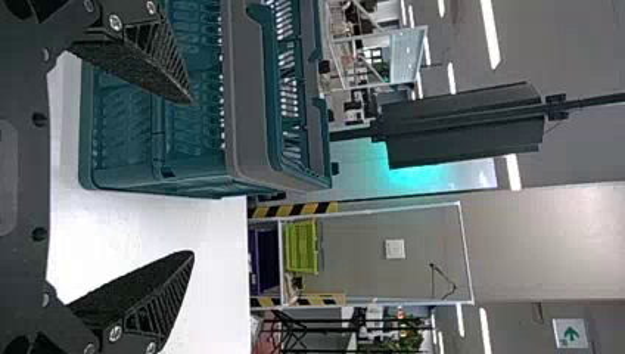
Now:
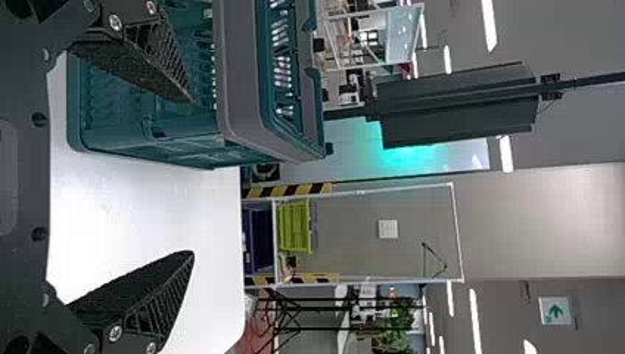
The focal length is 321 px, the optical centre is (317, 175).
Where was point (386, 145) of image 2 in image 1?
[392, 165]
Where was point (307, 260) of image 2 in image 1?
[313, 281]
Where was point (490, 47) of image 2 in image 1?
[493, 65]
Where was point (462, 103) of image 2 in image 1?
[467, 124]
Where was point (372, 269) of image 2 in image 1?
[379, 290]
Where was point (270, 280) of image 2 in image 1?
[276, 302]
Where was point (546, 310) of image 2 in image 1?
[561, 333]
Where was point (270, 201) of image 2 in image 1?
[276, 221]
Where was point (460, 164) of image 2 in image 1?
[466, 182]
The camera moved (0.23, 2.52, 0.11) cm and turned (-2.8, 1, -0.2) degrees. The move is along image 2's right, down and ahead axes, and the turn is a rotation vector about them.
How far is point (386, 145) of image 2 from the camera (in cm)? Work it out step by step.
Same point in image 1: (392, 165)
Lens distortion: small
With the camera's turn undone = (392, 165) rotated by (2.8, -1, 0.2) degrees = (386, 150)
Disparity in y = 150 - 145 = 5 px, too small to triangulate
Depth ≈ 165.3 cm
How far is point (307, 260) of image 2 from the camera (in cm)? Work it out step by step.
Same point in image 1: (313, 281)
Lens distortion: small
With the camera's turn undone = (313, 281) rotated by (2.8, -1, 0.2) degrees = (307, 264)
Disparity in y = 264 - 260 = 4 px, too small to triangulate
Depth ≈ 234.3 cm
